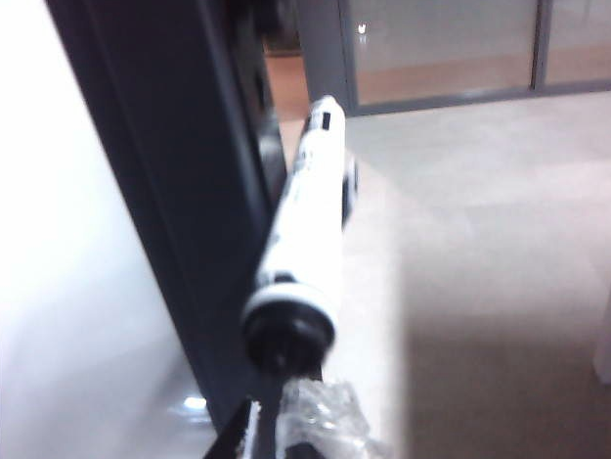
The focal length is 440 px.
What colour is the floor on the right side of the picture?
The floor is a pale greyish beige.

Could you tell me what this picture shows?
A blurry close-up shows a white and black marker pen by a clear, shiny gripper tip, next to a dark upright frame, with a pale floor and glass panels behind.

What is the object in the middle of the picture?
It looks like a marker pen.

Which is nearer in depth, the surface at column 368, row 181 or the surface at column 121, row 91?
surface at column 121, row 91

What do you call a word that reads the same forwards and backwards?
It is called a palindrome.

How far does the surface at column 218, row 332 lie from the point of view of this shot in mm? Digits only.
113

